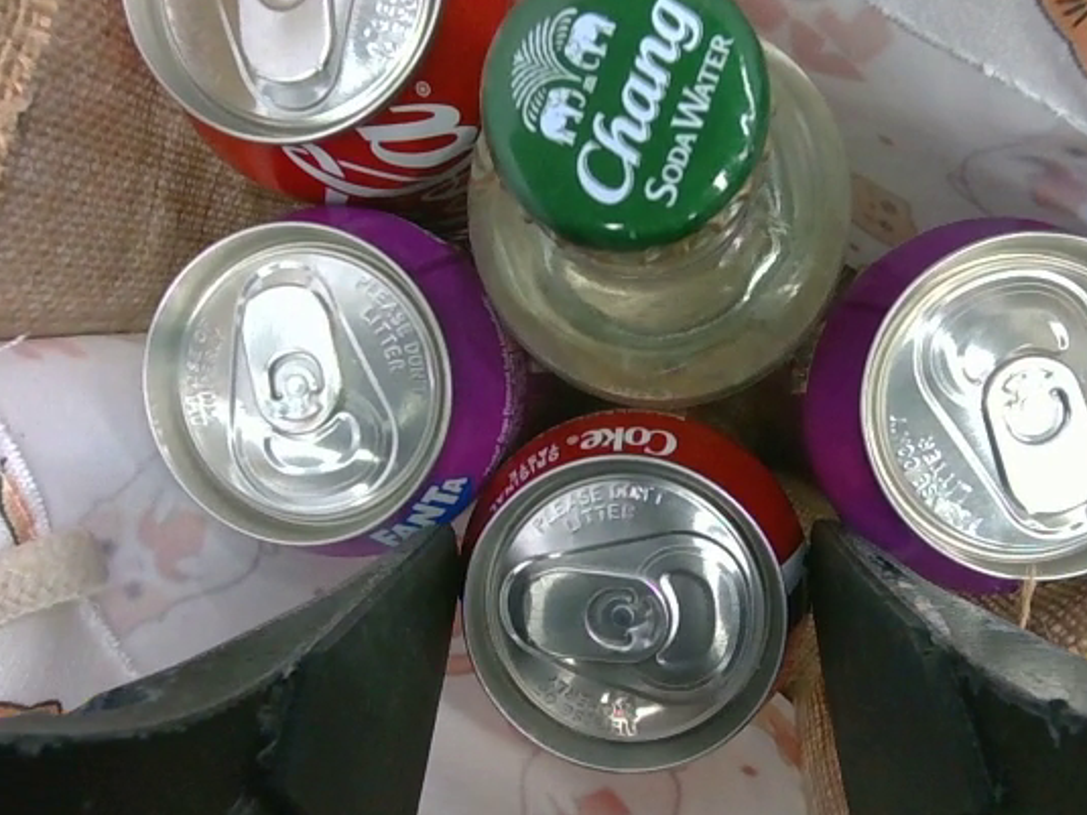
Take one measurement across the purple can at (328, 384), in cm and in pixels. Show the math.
Physical span ≈ 5.9 cm
Endpoints: (169, 464), (487, 305)
Span in pixels = √((487 - 169)² + (464 - 305)²) = 356 px
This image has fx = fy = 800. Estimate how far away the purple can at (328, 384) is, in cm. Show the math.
Depth = focal length × physical span / span in pixels = 800 × 5.9 / 356 = 13.3 cm
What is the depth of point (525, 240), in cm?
12.0
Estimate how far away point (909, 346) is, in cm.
12.1
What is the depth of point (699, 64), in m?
0.068
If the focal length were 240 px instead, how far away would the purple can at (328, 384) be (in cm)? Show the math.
Depth = focal length × physical span / span in pixels = 240 × 5.9 / 356 = 4.0 cm
